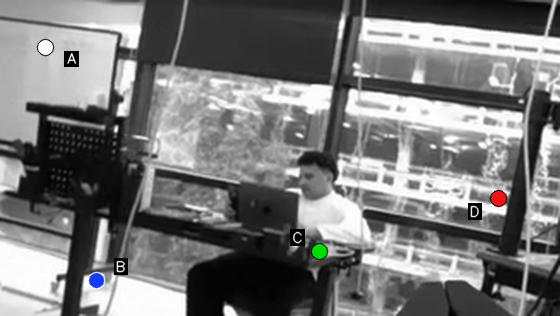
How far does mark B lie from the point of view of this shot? Approximately 10.7 ft
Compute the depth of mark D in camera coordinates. Approximately 9.5 ft
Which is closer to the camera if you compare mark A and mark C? Mark C
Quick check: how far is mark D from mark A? Approximately 9.9 ft
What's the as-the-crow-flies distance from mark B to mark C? Approximately 5.1 ft
